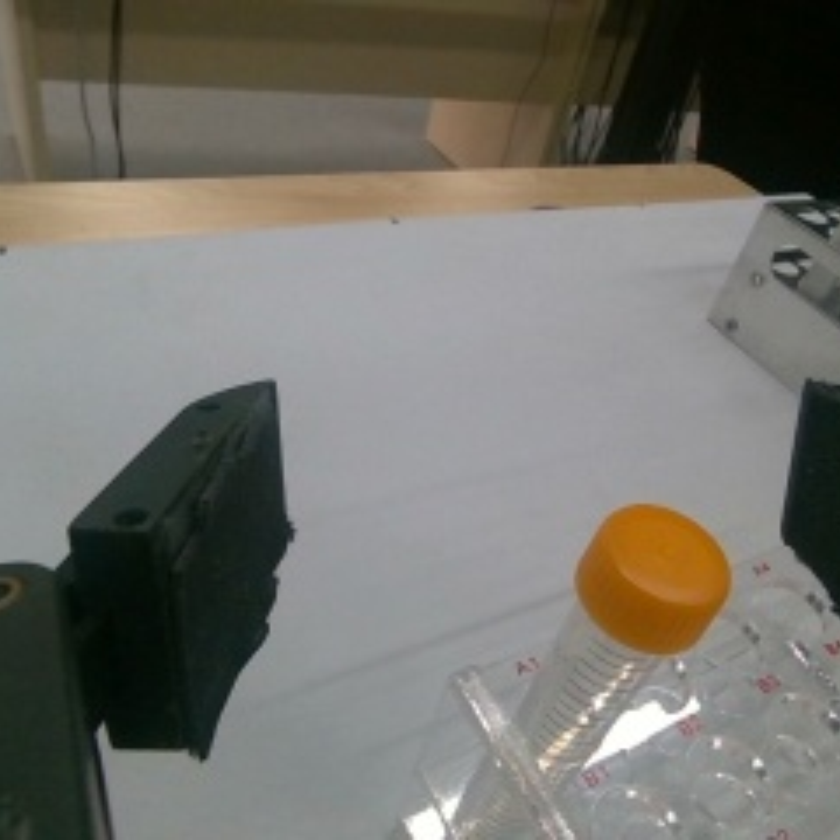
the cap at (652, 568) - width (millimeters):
19
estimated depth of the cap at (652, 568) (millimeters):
110
